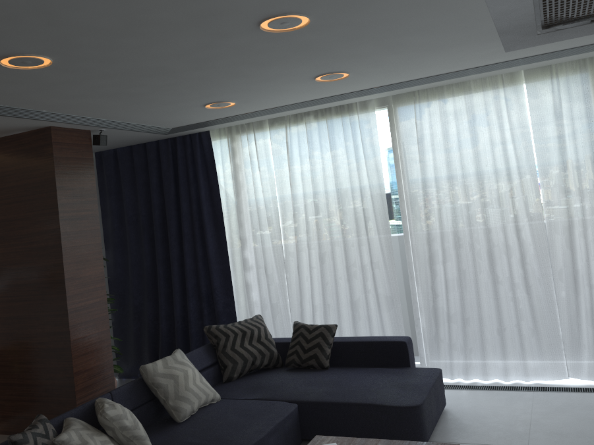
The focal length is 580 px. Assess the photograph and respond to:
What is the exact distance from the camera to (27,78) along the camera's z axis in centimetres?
323

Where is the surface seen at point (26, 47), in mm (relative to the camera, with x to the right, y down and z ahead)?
(-1295, -836, 2707)

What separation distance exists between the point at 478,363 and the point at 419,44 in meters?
2.90

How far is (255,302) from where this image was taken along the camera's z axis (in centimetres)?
601

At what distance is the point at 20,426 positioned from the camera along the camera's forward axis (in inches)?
198

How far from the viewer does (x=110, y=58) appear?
3050 mm

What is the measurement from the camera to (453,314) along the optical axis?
17.0ft

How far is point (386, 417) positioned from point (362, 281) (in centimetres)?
174

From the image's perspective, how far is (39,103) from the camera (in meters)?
3.88

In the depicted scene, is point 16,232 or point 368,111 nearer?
point 16,232

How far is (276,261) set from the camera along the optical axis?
585cm

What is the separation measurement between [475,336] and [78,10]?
4126 millimetres

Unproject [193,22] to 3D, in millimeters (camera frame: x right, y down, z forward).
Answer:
(-482, -930, 2638)

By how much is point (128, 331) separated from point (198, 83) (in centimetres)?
369

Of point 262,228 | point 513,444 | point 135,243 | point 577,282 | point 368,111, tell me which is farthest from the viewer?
point 135,243

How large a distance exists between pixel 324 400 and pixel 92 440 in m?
1.59

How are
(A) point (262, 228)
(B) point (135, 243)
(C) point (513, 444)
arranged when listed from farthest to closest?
(B) point (135, 243) → (A) point (262, 228) → (C) point (513, 444)

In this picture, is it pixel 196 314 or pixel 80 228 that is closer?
pixel 80 228

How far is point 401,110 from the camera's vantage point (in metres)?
5.20

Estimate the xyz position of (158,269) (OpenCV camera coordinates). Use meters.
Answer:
(-1.49, 0.50, 6.31)

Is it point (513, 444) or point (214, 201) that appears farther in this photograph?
point (214, 201)

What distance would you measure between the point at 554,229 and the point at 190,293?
356cm

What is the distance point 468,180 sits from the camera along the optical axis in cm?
503
